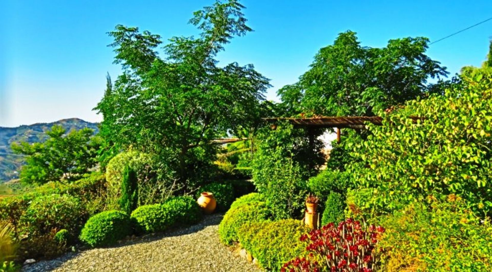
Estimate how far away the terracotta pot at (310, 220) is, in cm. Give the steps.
Opposite edges: (311, 212), (311, 229)
Actual size ≈ 33.8 cm
Apparent size = 229 - 212 = 17 px
Focal length ≈ 280 px
Distance = focal length · actual size / apparent size = 280 · 33.8 / 17 = 556.7 cm
